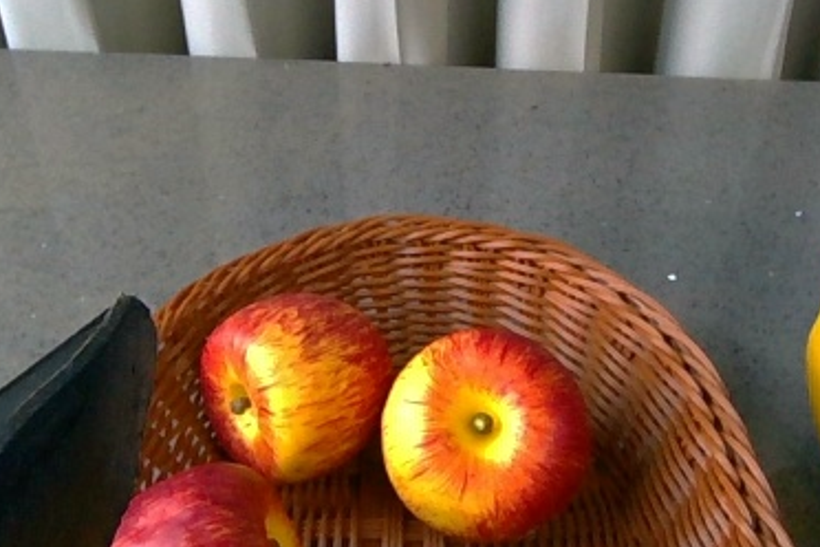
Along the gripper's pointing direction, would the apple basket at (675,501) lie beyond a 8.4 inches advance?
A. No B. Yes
A

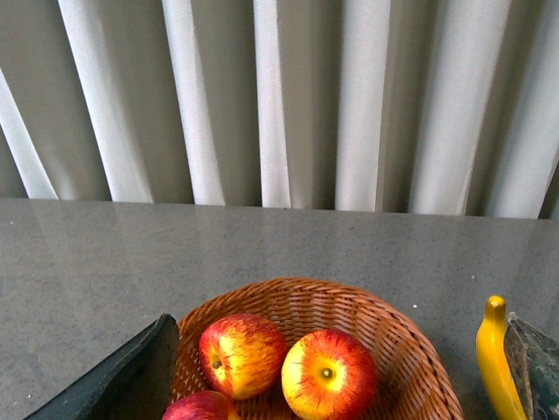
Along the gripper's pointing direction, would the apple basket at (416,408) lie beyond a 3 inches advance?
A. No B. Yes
B

